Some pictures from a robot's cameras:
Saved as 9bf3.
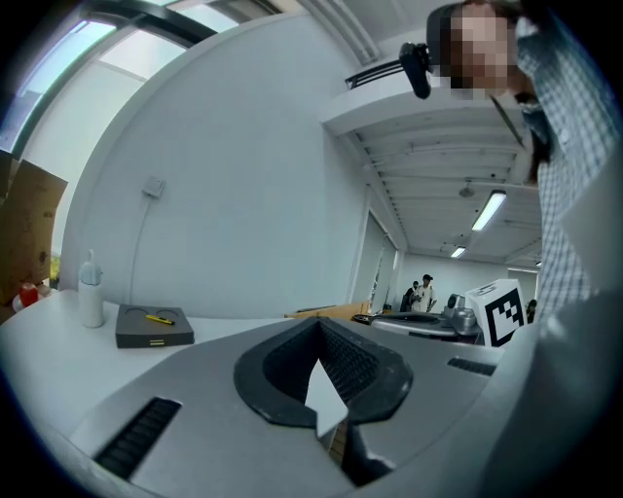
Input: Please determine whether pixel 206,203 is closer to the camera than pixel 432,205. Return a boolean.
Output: True
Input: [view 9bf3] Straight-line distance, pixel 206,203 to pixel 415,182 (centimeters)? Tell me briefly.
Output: 255.2cm or so.
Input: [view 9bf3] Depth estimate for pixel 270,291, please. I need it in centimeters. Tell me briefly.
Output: The depth is 93.0cm.
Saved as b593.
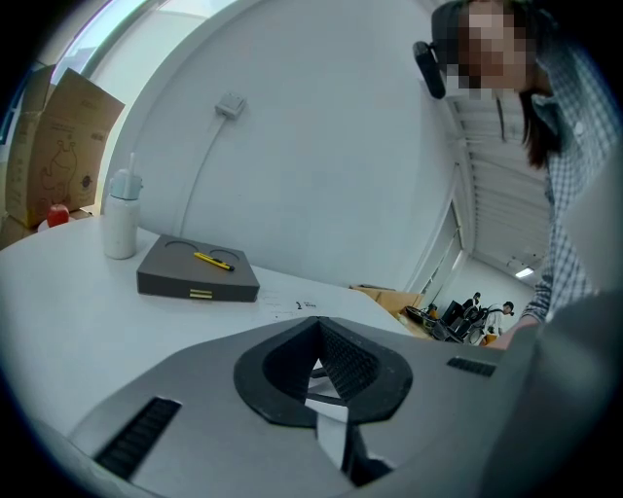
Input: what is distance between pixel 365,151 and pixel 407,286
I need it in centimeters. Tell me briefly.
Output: Estimated: 150.1cm.
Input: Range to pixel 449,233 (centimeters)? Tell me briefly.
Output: Close to 224.1cm.
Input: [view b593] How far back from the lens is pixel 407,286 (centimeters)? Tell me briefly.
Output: Approximately 149.1cm.
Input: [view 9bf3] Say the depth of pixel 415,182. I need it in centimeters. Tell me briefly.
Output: About 187.4cm.
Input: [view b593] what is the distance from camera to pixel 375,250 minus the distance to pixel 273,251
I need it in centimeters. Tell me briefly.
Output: Around 32.8cm deeper.
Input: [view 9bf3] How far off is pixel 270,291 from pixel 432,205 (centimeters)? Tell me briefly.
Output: Best guess: 300.3cm.
